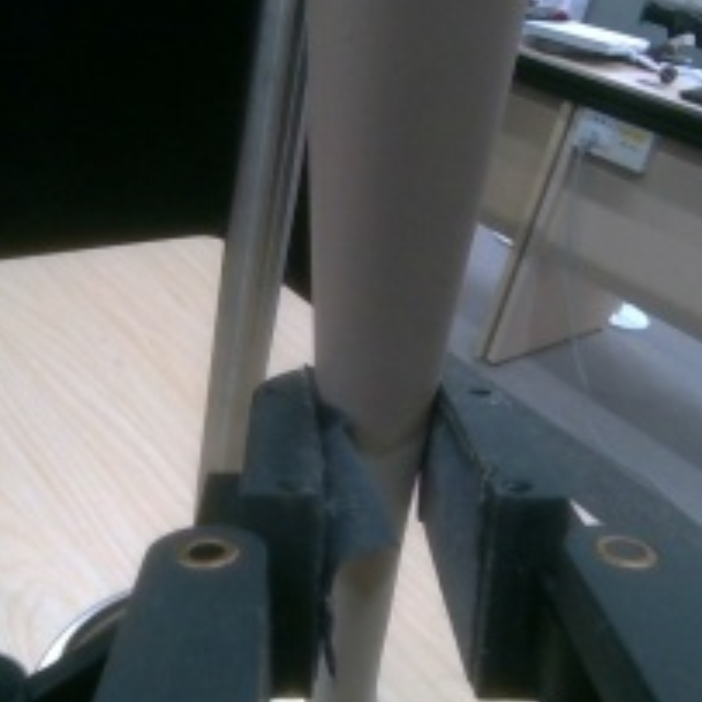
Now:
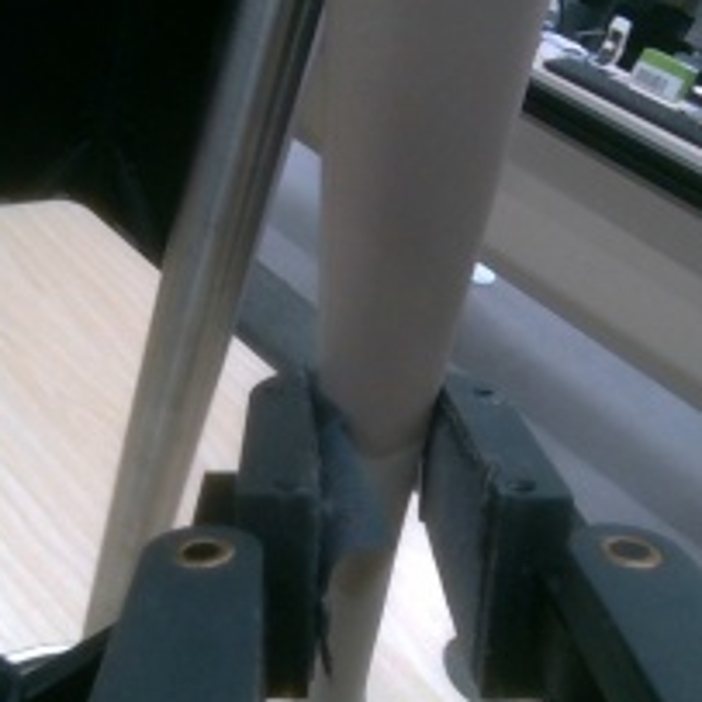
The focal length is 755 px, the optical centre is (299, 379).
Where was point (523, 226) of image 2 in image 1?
[670, 259]
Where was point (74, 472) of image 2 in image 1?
hidden
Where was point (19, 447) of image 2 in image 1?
[160, 427]
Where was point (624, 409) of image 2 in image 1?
out of view
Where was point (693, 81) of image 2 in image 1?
out of view
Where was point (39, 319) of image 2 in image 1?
[181, 328]
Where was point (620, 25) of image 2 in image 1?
out of view
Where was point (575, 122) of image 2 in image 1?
out of view
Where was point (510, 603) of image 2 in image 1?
on the gripper
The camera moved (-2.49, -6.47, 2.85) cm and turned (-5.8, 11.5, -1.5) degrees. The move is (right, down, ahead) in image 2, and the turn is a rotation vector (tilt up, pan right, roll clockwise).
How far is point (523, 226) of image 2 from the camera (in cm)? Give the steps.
Same point in image 1: (670, 259)
Lens distortion: small
Without the rotation = (670, 259) rotated by (5.8, -11.5, 1.5) degrees = (506, 198)
Disparity in y = 198 - 226 = -28 px
Pixels from centre = 198 - 379 = -181 px
Depth = (focal length * move down - pixels from centre * move ahead) / disparity = (755 * (-6.47) - (-181) * 2.85) / (-28) = (-4884.85 - (-515.85)) / (-28) = -4369 / (-28) = 156.0 cm
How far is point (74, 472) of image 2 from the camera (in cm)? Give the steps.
Same point in image 1: hidden, so can't triangulate
Depth ~ 46.3 cm
